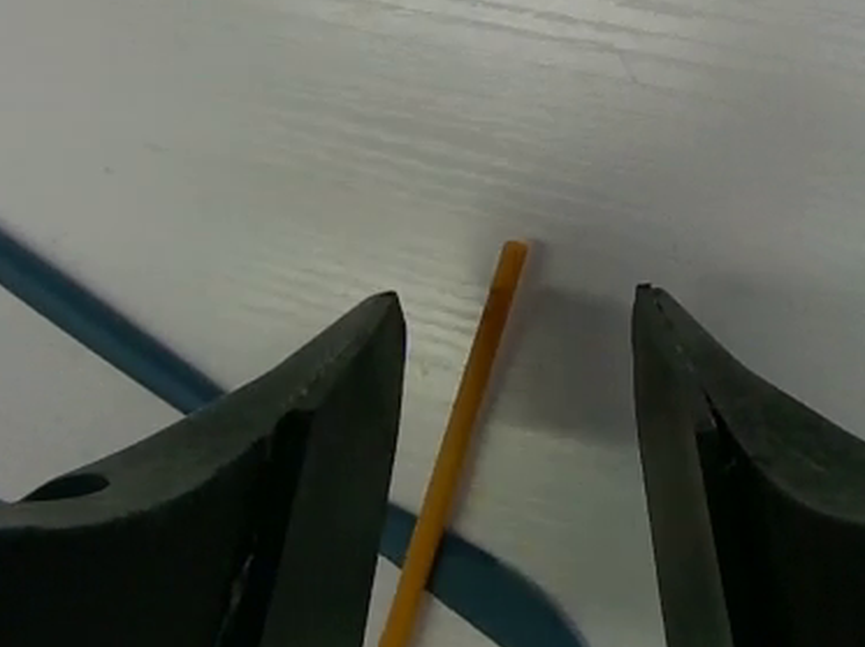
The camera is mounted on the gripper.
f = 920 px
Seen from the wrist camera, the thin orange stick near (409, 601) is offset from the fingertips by 2 centimetres to the left.
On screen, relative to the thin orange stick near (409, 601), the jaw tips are higher.
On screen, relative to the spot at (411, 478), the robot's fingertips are higher.
